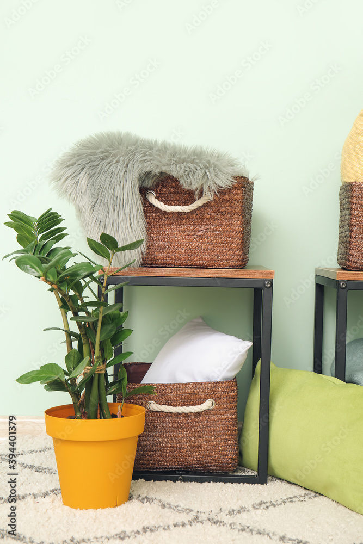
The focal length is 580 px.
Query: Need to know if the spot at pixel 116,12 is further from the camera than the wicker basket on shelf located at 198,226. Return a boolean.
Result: true
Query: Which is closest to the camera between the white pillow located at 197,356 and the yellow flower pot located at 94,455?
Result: the yellow flower pot
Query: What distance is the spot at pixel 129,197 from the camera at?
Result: approximately 143.3 cm
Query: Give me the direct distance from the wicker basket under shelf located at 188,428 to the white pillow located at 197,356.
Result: approximately 18.3 cm
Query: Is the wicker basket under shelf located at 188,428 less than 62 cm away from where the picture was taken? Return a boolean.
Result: false
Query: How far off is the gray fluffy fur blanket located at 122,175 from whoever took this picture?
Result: approximately 142.6 cm
